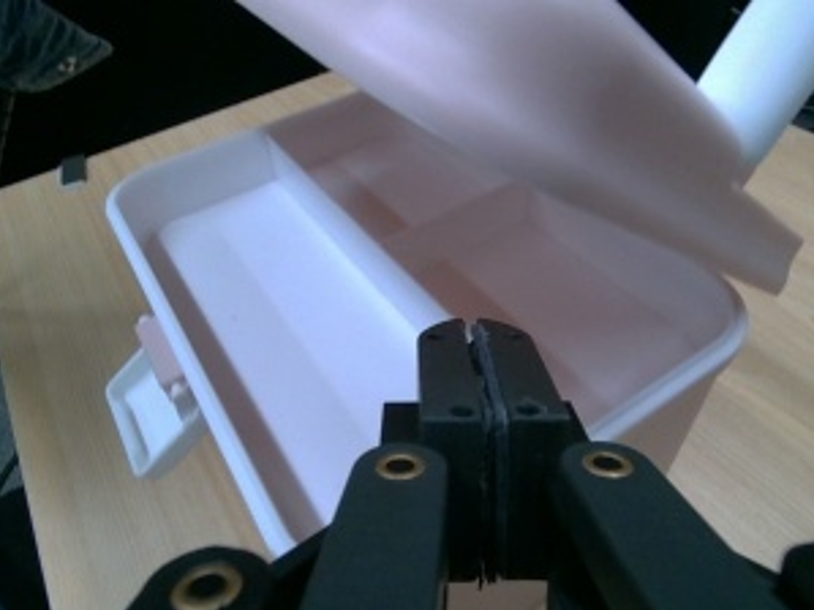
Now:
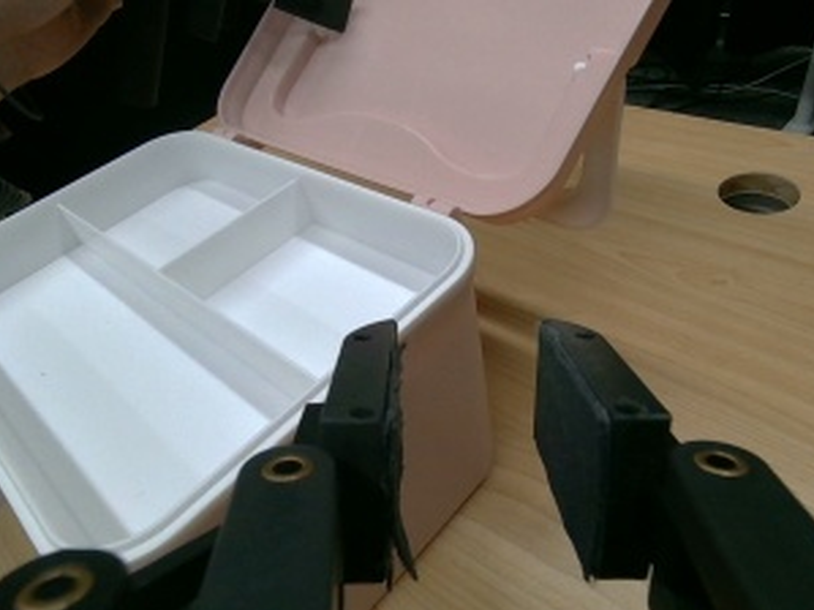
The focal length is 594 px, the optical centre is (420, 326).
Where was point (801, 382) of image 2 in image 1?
out of view
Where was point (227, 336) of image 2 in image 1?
hidden
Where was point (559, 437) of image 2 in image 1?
on the gripper
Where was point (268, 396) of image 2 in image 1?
hidden
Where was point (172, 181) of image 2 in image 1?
[377, 133]
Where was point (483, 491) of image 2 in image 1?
hidden
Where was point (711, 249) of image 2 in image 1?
out of view
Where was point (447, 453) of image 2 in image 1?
hidden
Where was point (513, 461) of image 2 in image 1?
hidden
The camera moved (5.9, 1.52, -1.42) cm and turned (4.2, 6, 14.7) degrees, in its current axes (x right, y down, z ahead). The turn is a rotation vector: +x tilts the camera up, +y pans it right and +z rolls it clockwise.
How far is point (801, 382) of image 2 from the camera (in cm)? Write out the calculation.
Same point in image 1: out of view, so can't triangulate
Depth ≈ 29.4 cm
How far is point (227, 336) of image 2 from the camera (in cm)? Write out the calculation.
Same point in image 1: hidden, so can't triangulate
Depth ≈ 22.1 cm
